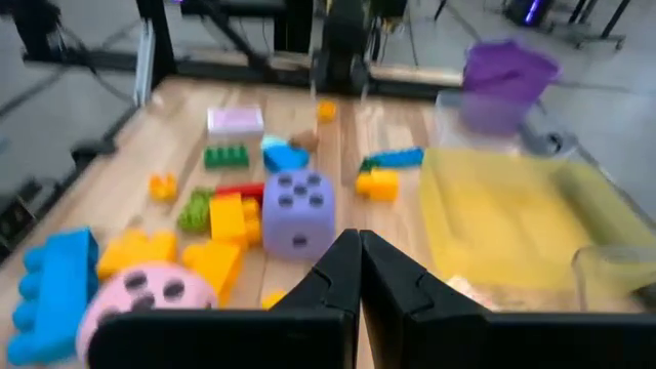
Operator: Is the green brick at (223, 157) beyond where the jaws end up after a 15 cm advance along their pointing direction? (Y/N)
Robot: Y
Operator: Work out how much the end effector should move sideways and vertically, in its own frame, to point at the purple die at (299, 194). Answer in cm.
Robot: left 4.3 cm, then down 8.5 cm
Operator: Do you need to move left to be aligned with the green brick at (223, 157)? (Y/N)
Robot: Y
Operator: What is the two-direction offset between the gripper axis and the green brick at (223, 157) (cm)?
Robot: left 16.4 cm, then down 7.7 cm
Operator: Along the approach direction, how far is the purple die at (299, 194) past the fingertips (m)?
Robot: about 0.250 m
